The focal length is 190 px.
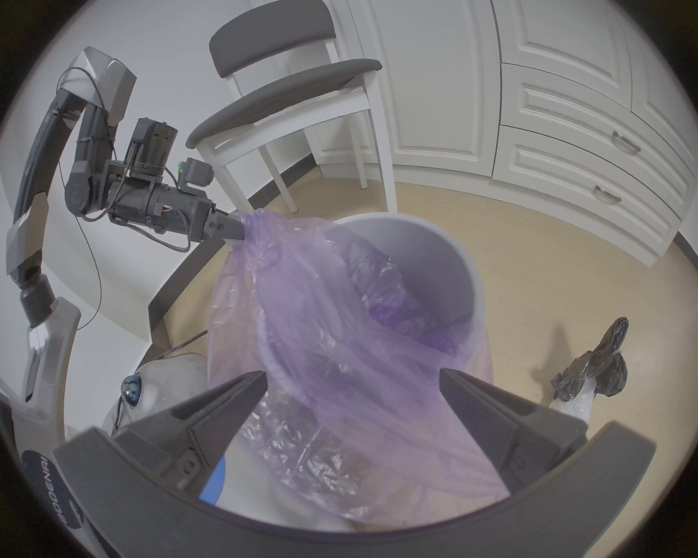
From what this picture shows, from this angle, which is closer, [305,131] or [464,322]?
[464,322]

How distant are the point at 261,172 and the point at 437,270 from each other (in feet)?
3.38

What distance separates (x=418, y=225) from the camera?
210 mm

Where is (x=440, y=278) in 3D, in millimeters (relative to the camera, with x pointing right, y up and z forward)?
(106, 2, 204)

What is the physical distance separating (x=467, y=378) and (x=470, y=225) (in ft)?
1.88

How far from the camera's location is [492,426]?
0.05 meters

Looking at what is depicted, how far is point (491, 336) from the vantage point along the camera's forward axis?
1.037 feet

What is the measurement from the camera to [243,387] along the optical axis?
68 millimetres

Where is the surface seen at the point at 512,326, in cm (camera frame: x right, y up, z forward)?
(34.2, -9.7, 31.2)

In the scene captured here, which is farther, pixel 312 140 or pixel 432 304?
pixel 312 140

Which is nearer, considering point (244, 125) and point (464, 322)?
point (464, 322)

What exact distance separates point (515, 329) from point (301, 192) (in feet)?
3.33

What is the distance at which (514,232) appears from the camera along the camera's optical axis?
438mm

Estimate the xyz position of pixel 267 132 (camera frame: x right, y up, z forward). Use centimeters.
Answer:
(-14.8, 26.8, 27.2)

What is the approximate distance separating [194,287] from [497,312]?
107.6 cm

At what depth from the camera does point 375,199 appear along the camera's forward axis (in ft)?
2.27

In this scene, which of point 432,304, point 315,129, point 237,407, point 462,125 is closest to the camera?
point 237,407

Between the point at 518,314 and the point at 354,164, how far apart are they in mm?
827

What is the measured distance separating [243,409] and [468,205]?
2.416 feet

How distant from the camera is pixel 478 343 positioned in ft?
0.38

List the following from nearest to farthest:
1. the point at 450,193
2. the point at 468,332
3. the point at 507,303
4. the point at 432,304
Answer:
the point at 468,332 < the point at 432,304 < the point at 507,303 < the point at 450,193

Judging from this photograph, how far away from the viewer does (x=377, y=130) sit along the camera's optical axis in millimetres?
305

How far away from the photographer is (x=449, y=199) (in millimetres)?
592
